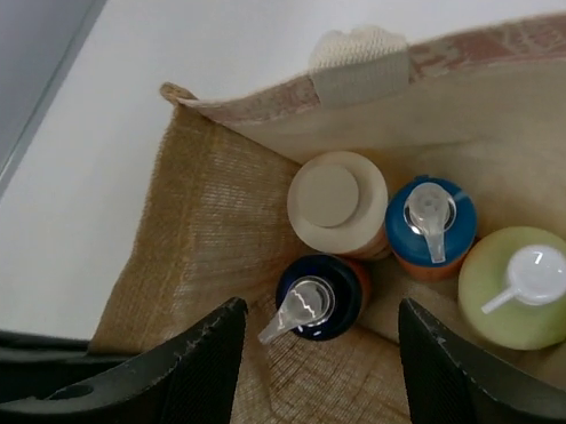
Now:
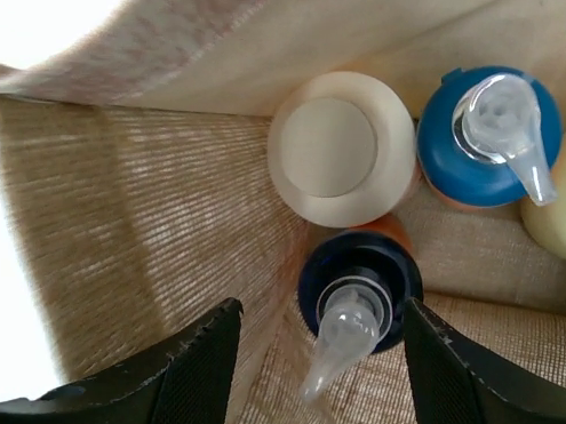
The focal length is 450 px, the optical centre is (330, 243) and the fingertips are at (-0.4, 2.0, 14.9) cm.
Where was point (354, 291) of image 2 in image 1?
[315, 286]
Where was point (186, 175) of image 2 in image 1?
[237, 174]
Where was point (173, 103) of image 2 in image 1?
[249, 135]
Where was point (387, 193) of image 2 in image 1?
[356, 238]
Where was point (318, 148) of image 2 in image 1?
[322, 193]
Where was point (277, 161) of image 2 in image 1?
[294, 192]
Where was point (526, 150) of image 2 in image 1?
[435, 230]
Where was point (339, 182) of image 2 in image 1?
[326, 218]
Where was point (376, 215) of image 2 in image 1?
[344, 250]
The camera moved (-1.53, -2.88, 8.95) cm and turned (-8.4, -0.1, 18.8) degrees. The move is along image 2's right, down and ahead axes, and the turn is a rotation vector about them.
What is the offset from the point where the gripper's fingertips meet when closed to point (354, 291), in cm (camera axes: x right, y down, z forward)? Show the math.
In image 1: (315, 286)
Lens distortion: small
Without the rotation = (315, 286) rotated by (8.4, 0.1, -18.8) degrees = (320, 223)
Disparity in y = 223 - 291 = -68 px
Pixels from centre = 223 - 243 = -20 px
Depth = (focal length × move down - pixels from centre × move ahead) / disparity = (450 × (-2.88) - (-20) × 8.95) / (-68) = (-1296 - (-179)) / (-68) = -1117 / (-68) = 16.4 cm
Right of the camera = (x - centre x) × depth / focal length = (354 - 330) × 16.4 / 450 = 0.9 cm
Down from the camera = (y - centre y) × depth / focal length = (291 - 243) × 16.4 / 450 = 1.7 cm
Offset = (right, down, depth) - fingertips = (0.9, 1.7, 16.4) - (-0.4, 2.0, 14.9) = (1.3, -0.3, 1.5) cm
Between the fingers? maybe
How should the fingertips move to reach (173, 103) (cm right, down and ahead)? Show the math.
In image 1: (249, 135)
Lens distortion: small
Without the rotation = (249, 135) rotated by (8.4, 0.1, -18.8) degrees = (204, 97)
Disparity in x = 204 - 173 = 31 px
Pixels from centre = 204 - 330 = -126 px
Depth = (focal length × move right - pixels from centre × move ahead) / disparity = (450 × (-1.53) - (-126) × 8.95) / 31 = (-688.5 - (-1127.7)) / 31 = 439.2 / 31 = 14.2 cm
Right of the camera = (x - centre x) × depth / focal length = (173 - 330) × 14.2 / 450 = -5.0 cm
Down from the camera = (y - centre y) × depth / focal length = (103 - 243) × 14.2 / 450 = -4.4 cm
Offset = (right, down, depth) - fingertips = (-5.0, -4.4, 14.2) - (-0.4, 2.0, 14.9) = (-4.6, -6.4, -0.7) cm
Between the fingers? no
